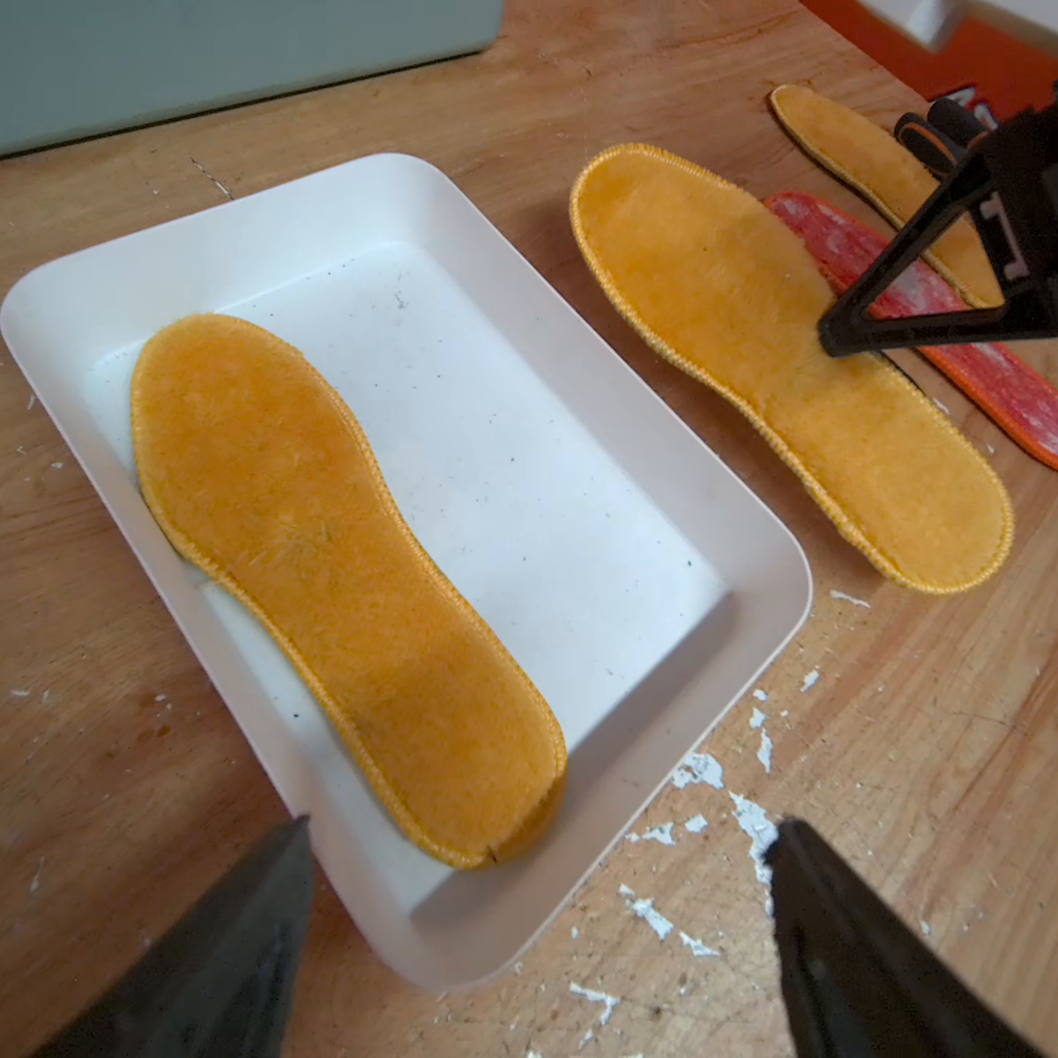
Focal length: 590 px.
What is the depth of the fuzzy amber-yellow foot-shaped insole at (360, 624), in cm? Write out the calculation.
Real size ~ 23.7 cm
Edges: (162, 329), (514, 854)
Size in pixels = sqrt((514 - 162)**2 + (854 - 329)**2) = 632 px
Distance from the camera = focal length * real size / size in pixels = 590 * 23.7 / 632 = 22.1 cm
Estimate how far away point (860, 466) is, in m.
0.262
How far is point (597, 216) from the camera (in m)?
0.293
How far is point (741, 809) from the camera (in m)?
0.217
